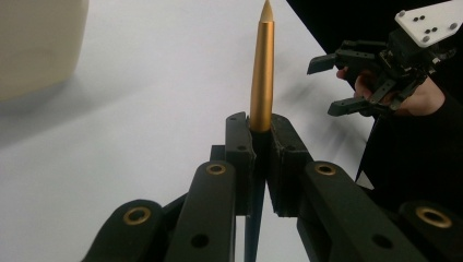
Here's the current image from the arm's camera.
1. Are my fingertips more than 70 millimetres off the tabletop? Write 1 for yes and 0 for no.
1.
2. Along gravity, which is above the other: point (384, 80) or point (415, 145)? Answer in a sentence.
It's point (384, 80).
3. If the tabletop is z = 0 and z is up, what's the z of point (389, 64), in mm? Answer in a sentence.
It's 126 millimetres up.
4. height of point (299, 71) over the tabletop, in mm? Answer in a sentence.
Its height is 0 millimetres.
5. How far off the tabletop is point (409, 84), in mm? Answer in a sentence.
Its height is 132 millimetres.
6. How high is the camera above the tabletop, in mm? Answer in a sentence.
The camera is at 196 millimetres.
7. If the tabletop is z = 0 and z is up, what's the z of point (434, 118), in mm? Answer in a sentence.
It's 123 millimetres up.
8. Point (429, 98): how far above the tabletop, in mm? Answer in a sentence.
Its height is 132 millimetres.
